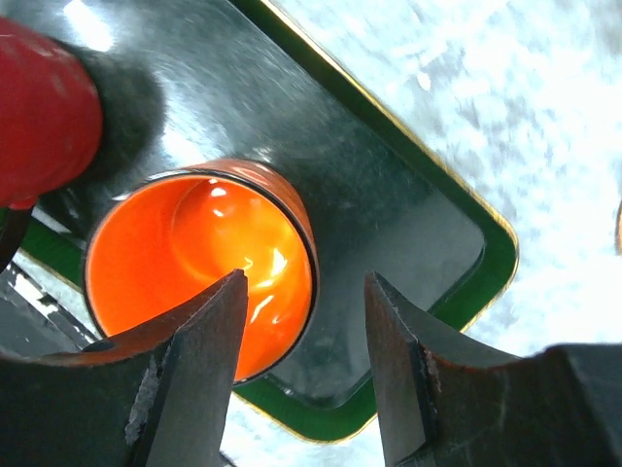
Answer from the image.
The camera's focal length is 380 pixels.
- Moving forward 0.07 meters along where it's aimed, does the hand stay short of the orange cup seen at column 194, row 262?
- No.
- From the jaws, how far left or right is the orange cup seen at column 194, row 262?
- My estimate is 0.059 meters to the left.
- The black tray seen at column 408, row 215 — left of the gripper or not?
- No.
